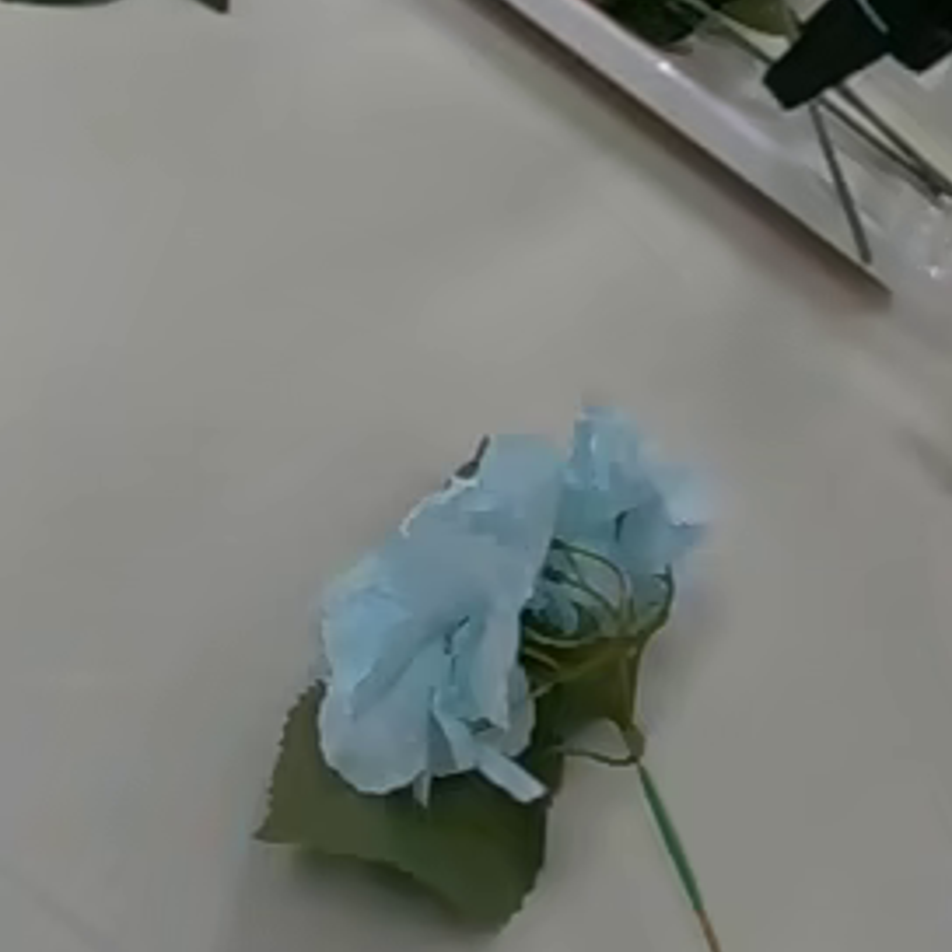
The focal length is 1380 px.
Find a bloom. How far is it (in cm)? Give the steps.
Location: (425, 659)
Endpoints: (425, 800), (446, 489)
Apparent size = sqrt((446 - 425)^2 + (800 - 489)^2) = 312 px
Physical size: about 8.7 cm
Distance from the camera = focal length * physical size / apparent size = 1380 * 8.7 / 312 = 38.5 cm
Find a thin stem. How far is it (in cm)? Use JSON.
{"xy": [673, 845], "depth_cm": 44.3}
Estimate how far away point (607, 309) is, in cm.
61.1
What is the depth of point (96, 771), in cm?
36.8
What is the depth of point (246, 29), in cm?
61.4
